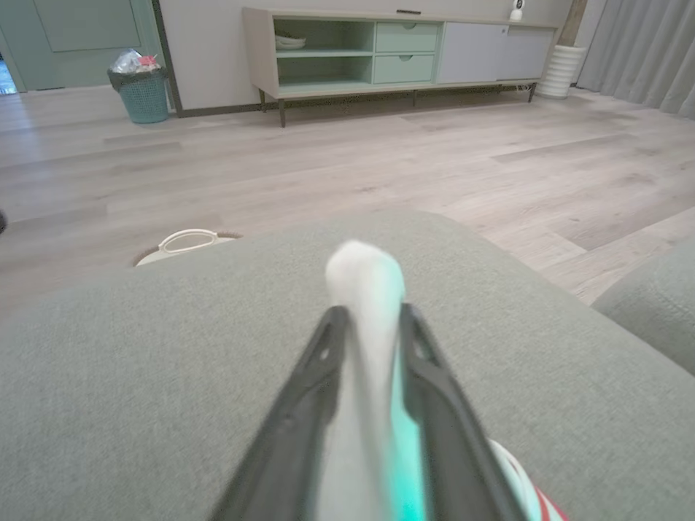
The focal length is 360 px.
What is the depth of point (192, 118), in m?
1.93
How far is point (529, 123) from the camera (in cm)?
218.8
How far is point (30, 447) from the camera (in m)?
0.21
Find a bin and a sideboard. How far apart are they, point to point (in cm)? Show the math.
Bin: at (140, 91), depth ≈ 170.0 cm
Sideboard: at (402, 51), depth ≈ 195.2 cm
Offset in the image plane ≈ 133.8 cm
Depth offset = 195.2 - 170.0 = 25.2 cm
Total distance = √(offset in the image plane² + depth offset²) = √(133.8² + 25.2²) = 136.2 cm
